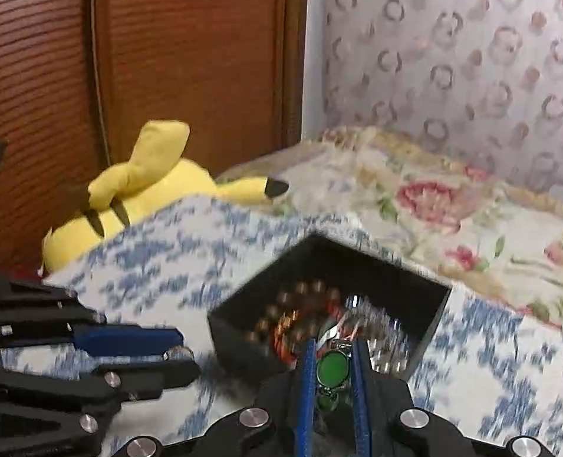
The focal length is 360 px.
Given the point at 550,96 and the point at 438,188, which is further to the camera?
the point at 550,96

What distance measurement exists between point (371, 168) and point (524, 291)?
68.3cm

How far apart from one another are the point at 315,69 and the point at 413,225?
1628 millimetres

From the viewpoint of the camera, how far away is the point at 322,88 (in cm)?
225.1

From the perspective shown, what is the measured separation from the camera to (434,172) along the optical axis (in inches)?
48.22

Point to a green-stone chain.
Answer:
[332, 372]

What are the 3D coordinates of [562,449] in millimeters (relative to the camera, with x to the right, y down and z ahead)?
(197, 157, 165)

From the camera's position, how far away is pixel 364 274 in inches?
11.35

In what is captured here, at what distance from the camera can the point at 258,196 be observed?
0.779m

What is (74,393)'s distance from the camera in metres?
0.117

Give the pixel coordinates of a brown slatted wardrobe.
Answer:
[40, 37]

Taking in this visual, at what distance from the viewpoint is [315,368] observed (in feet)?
0.346

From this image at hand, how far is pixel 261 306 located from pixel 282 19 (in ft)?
3.982

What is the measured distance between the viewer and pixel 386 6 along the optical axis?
5.732 feet

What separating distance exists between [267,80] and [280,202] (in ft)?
1.829

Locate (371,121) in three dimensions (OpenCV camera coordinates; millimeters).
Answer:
(541, -676, 2153)

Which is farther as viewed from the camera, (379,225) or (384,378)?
(379,225)

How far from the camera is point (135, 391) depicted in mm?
141

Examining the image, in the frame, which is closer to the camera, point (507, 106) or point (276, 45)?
point (276, 45)
